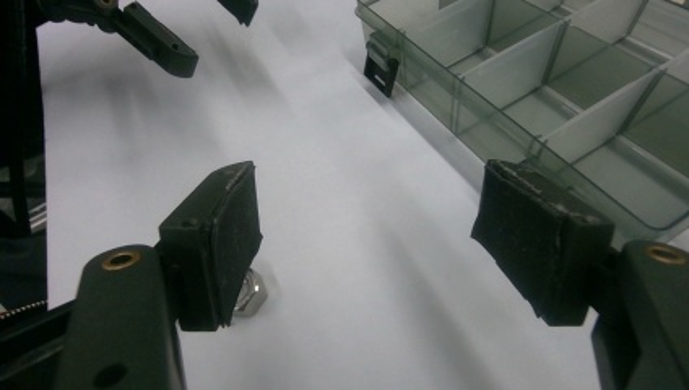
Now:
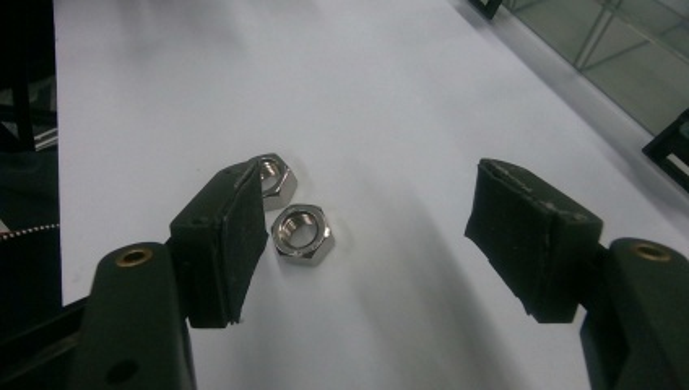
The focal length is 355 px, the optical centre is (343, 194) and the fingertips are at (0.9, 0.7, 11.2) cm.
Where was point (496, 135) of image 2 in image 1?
[407, 186]
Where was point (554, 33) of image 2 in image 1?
[435, 106]
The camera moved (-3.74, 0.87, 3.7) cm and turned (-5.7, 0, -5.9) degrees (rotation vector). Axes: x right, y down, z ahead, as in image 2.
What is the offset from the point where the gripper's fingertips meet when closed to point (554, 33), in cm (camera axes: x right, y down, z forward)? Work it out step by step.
In image 1: (435, 106)
Lens distortion: small
With the camera's turn undone = (435, 106) rotated by (5.7, 0, 5.9) degrees = (448, 78)
Parallax in x = 448 - 554 = -106 px
Pixels from centre = 448 - 343 = 105 px
Depth = (focal length * move right - pixels from centre * move ahead) / parallax = (355 * (-3.74) - 105 * 3.7) / (-106) = (-1327.7 - 388.5) / (-106) = -1716.2 / (-106) = 16.2 cm
Right of the camera ~ 9.8 cm
Down from the camera ~ -7.5 cm
From the fingertips = (right, down, depth) - fingertips = (9.8, -7.5, 16.2) - (0.9, 0.7, 11.2) = (8.9, -8.2, 5.0) cm
Between the fingers? no
